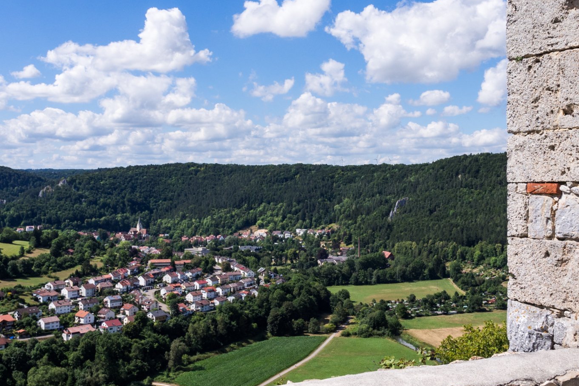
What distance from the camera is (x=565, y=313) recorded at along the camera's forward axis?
3365 mm

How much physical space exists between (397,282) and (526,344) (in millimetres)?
65673

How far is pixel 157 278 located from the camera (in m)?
68.6

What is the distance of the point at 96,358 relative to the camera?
3378cm

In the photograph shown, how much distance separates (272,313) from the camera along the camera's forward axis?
46833 mm

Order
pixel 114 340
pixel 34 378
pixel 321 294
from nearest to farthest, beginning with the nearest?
pixel 34 378 < pixel 114 340 < pixel 321 294

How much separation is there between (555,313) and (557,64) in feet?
5.27

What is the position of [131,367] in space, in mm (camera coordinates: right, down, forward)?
(-10927, 12039, 34639)

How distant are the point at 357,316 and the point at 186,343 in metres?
16.9

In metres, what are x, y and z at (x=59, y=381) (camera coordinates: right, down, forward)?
(-13.85, 11.40, 30.06)

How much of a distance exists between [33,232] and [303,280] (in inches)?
1752

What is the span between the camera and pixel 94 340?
3661 centimetres

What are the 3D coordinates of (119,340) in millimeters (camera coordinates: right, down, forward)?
(-12453, 10770, 36764)

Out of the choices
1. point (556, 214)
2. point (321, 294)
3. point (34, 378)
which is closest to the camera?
point (556, 214)

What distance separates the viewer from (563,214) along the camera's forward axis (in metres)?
3.40

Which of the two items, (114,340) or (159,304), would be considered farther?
(159,304)

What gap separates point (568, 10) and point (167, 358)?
38.9 m

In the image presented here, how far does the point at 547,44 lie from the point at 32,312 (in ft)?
168

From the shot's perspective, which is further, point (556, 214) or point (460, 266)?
point (460, 266)

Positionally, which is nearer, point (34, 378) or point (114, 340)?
point (34, 378)

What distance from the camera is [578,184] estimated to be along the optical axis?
335 cm

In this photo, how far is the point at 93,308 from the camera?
167ft

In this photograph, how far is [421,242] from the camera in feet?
255
